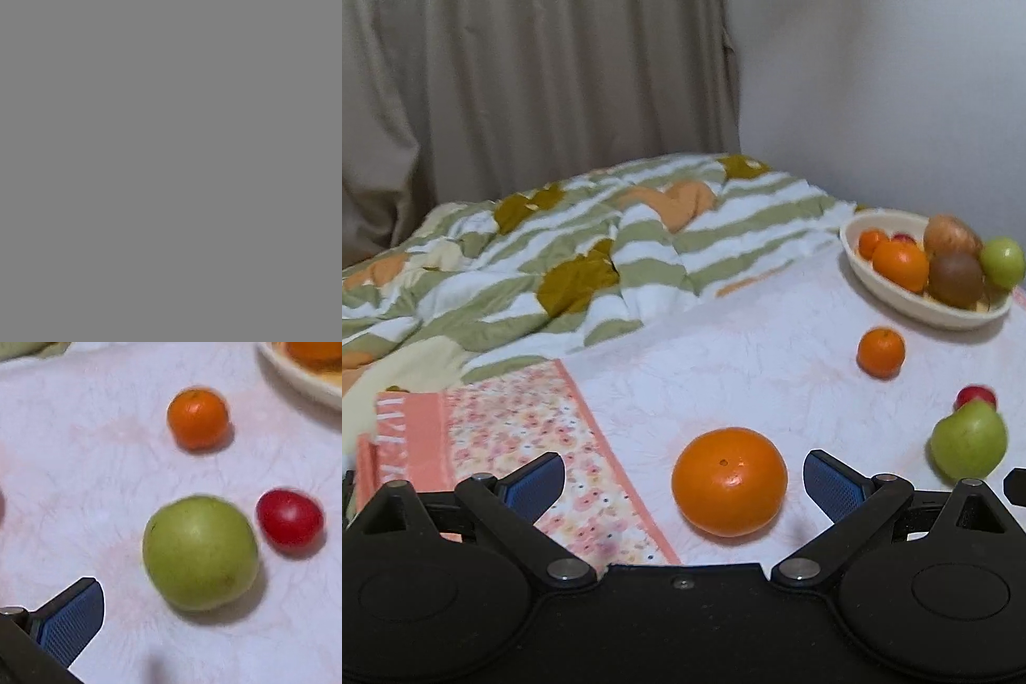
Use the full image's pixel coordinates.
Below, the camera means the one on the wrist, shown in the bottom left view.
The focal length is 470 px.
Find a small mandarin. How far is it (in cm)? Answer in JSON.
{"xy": [198, 419], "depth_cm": 26.8}
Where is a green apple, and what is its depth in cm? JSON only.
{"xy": [200, 552], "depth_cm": 19.0}
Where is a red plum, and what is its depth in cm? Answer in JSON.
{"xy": [288, 521], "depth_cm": 22.6}
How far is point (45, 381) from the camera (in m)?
0.34
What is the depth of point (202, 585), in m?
0.19
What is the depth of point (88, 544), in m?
0.24
